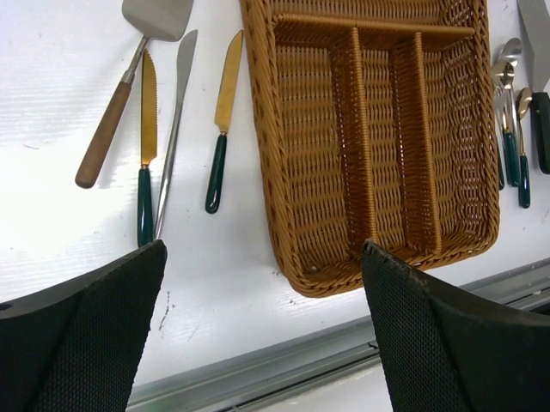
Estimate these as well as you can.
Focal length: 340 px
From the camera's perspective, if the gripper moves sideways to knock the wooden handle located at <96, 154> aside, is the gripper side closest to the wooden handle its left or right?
left

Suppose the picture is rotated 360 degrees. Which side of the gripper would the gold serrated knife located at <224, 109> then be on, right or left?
left

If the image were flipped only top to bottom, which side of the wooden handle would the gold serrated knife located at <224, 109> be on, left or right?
right

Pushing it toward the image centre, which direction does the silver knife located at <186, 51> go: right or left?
right

